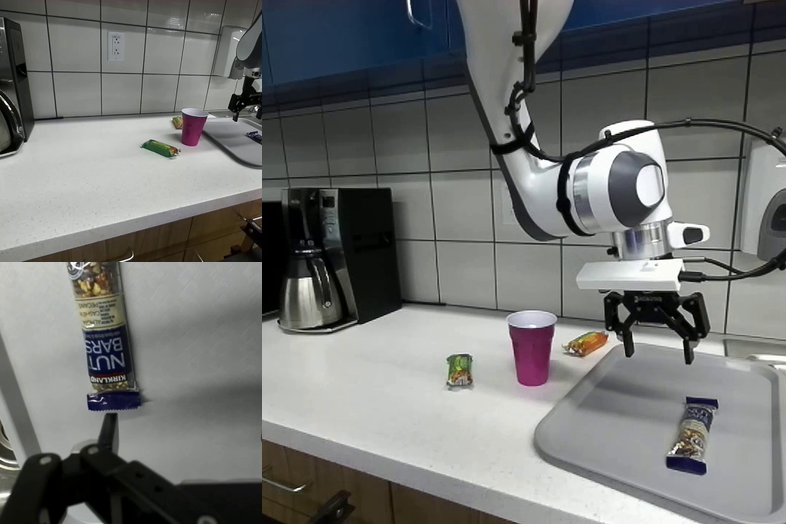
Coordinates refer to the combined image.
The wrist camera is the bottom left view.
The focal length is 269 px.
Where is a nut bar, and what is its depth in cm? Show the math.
Location: (106, 342)
Edges: (83, 337), (128, 331)
Apparent size = √((128 − 83)² + (337 − 331)²) = 45 px
Physical size ≈ 3.5 cm
Distance from the camera = focal length × physical size / apparent size = 269 × 3.5 / 45 = 20.9 cm
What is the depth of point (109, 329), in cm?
20.2
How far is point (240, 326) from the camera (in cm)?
20.9
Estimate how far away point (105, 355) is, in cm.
21.1
